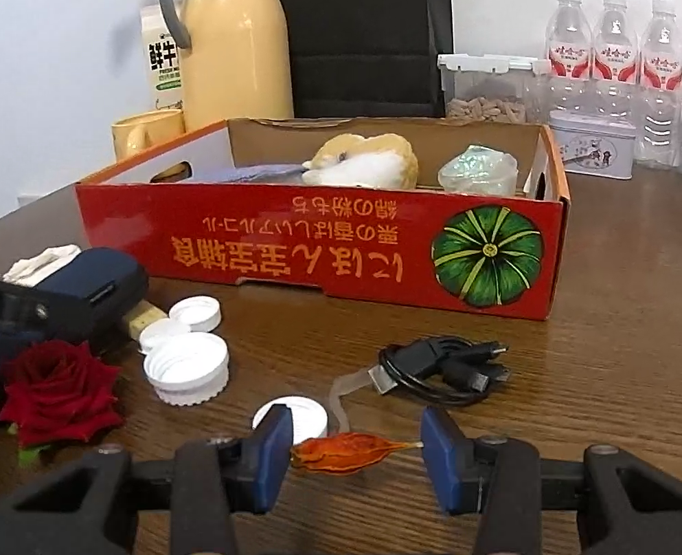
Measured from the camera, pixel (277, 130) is 505 millimeters away.
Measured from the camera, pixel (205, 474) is 80 millimeters away.
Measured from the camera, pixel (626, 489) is 75 millimeters away.
